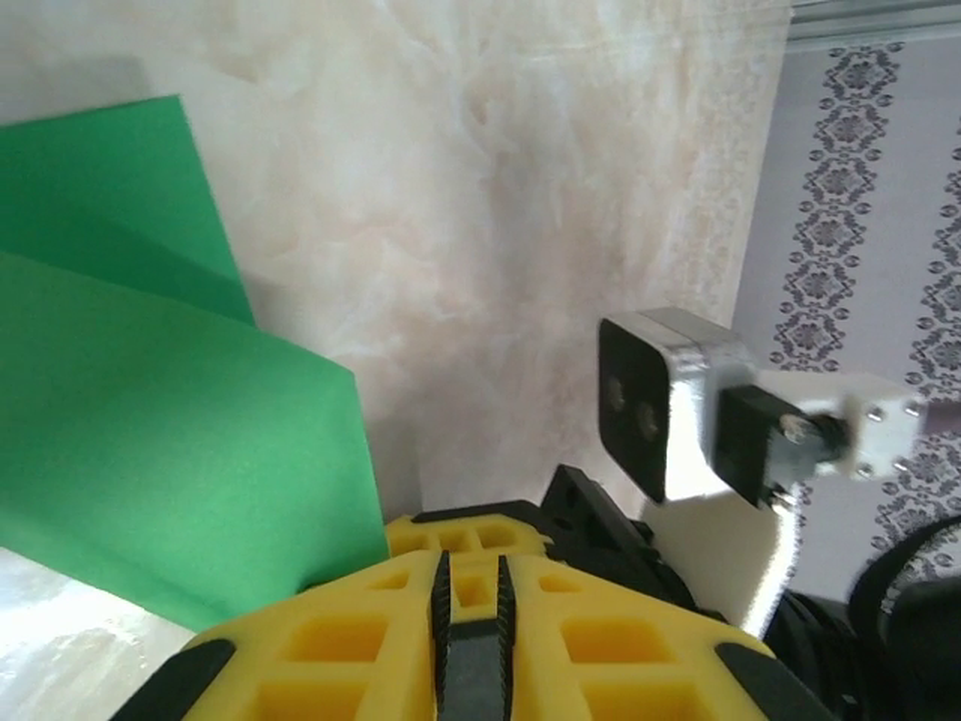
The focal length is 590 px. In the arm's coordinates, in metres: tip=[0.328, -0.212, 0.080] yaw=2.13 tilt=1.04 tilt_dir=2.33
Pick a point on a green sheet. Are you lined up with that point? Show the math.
Green sheet: at (117, 431)
Where the gripper would land if lowered straight down: (213, 479)
Offset right in the picture: about -0.024 m
Offset up in the picture: about 0.021 m
Picture right, in the arm's axes = (cos(yaw), sin(yaw)) = (cos(2.13), sin(2.13)) = (-0.531, 0.848)
Picture up, in the arm's axes = (-sin(yaw), cos(yaw)) = (-0.848, -0.531)
Move = offset right * picture right + offset up * picture up = -0.024 * (-0.531, 0.848) + 0.021 * (-0.848, -0.531) = (-0.005, -0.032) m
New position = tip + move = (0.328, -0.212) + (-0.005, -0.032) = (0.323, -0.244) m
Distance to move = sqrt((-0.005)^2 + (-0.032)^2) = 0.032 m
Lined up (within 0.02 m)? 0.032 >= 0.02, so no
